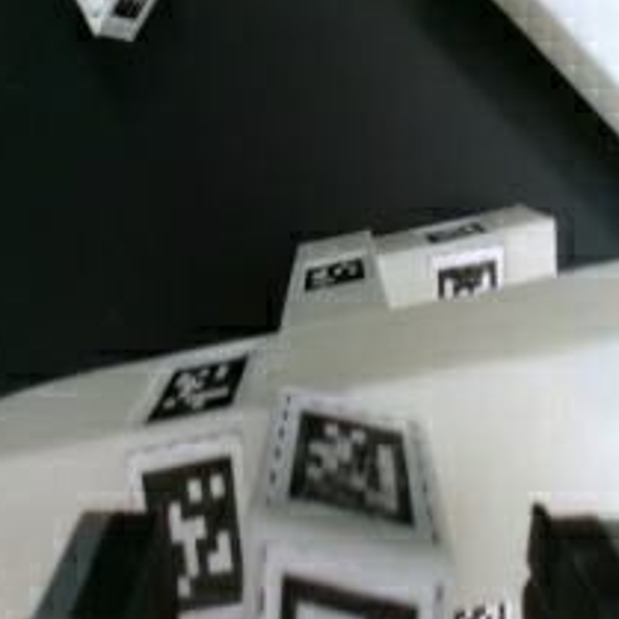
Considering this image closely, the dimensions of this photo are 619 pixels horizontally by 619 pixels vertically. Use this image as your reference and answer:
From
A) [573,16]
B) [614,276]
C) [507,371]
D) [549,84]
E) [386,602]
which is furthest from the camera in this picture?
[549,84]

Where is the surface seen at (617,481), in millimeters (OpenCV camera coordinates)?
(64, 20, 97)

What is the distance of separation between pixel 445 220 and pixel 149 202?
0.399 ft

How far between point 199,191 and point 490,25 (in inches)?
4.73

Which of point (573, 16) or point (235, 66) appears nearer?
point (573, 16)

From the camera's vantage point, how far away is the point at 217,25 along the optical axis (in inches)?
7.21

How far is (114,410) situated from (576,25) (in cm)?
15.0

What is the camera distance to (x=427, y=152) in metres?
0.186

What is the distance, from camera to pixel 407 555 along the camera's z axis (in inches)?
2.57

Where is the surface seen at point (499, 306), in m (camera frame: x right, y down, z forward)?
(0.046, 0.000, 0.113)

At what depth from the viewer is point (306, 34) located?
0.597 feet

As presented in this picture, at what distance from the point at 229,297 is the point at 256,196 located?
2.7 centimetres

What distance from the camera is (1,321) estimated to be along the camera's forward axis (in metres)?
0.205

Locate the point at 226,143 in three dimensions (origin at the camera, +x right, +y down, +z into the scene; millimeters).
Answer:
(-34, -38, 189)

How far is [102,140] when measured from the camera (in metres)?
0.192

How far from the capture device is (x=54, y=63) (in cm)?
18.8

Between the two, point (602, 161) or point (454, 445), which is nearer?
point (454, 445)

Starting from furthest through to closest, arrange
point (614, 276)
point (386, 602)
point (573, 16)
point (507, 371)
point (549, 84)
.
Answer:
point (549, 84)
point (573, 16)
point (614, 276)
point (507, 371)
point (386, 602)

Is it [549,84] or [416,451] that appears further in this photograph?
[549,84]

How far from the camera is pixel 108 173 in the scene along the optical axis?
193 millimetres

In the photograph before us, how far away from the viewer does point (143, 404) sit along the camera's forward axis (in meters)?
0.106

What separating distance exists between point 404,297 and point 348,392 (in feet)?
0.275
